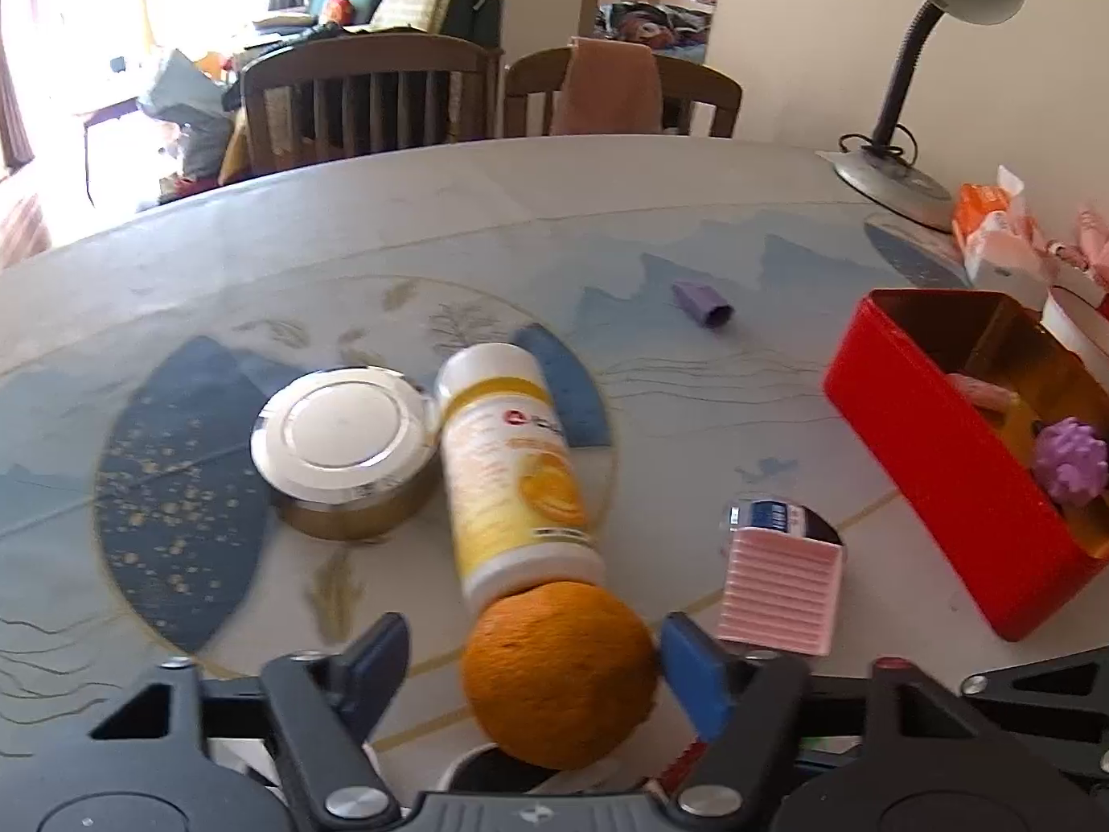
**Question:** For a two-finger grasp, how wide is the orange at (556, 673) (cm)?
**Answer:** 5.2 cm

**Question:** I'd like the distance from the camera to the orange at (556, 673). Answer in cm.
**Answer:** 14.4 cm

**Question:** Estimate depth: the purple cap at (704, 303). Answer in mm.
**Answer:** 323 mm

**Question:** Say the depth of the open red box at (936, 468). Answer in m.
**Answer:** 0.233 m

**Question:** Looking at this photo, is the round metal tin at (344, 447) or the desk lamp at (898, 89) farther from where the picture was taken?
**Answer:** the desk lamp

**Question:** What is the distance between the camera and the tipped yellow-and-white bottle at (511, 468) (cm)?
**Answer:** 19.0 cm

